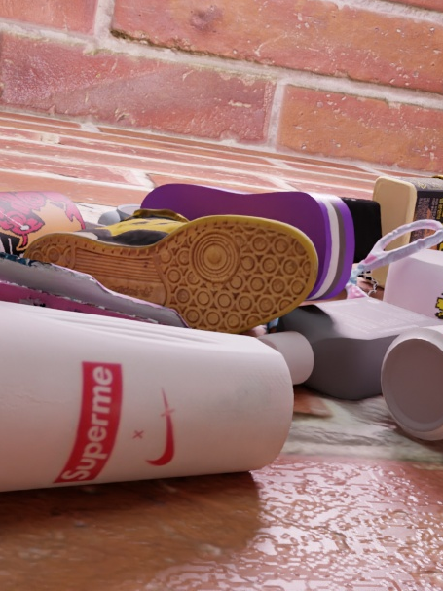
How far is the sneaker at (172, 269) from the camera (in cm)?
68.1
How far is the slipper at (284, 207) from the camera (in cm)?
75.7
